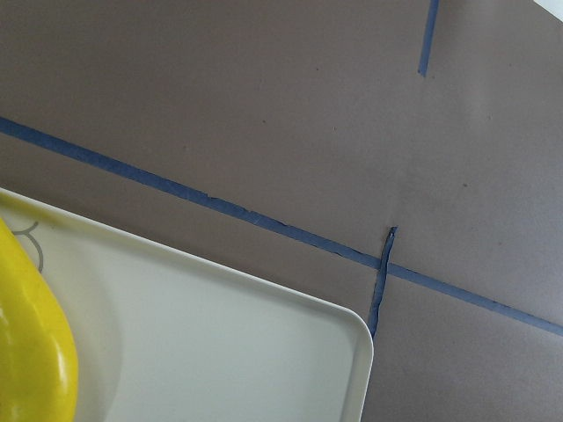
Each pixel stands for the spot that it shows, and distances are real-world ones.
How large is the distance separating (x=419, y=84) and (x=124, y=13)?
0.929 ft

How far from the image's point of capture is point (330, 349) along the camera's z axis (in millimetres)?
331

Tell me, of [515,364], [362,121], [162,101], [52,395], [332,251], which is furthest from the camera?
[515,364]

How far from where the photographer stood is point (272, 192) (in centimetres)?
33.6

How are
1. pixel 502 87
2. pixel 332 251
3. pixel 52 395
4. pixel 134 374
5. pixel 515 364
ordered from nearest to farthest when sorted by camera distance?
pixel 52 395 → pixel 134 374 → pixel 332 251 → pixel 515 364 → pixel 502 87

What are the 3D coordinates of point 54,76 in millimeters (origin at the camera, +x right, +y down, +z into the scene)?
(-160, -97, 286)

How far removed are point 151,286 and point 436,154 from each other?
0.30 metres

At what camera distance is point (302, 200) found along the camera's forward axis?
0.35 metres

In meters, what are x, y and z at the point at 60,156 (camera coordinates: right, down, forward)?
(-0.152, -0.039, 0.280)

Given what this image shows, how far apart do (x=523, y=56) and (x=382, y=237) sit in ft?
1.04

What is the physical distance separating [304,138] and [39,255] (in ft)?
0.72

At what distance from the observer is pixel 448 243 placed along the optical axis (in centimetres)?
40.0

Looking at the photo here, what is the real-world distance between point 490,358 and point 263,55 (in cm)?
35.6

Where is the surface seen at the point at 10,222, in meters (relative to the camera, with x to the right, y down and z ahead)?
(-0.174, 0.006, 0.261)

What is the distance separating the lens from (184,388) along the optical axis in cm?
28.5

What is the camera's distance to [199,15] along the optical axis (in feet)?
1.11

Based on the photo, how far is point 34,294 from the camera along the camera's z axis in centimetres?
23.6

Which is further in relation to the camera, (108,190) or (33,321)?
(108,190)

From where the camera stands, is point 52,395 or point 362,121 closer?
point 52,395

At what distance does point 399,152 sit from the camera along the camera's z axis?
1.296 feet

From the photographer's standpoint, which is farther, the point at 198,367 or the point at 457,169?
the point at 457,169

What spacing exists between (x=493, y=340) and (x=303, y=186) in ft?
0.81

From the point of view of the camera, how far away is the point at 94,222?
0.897ft
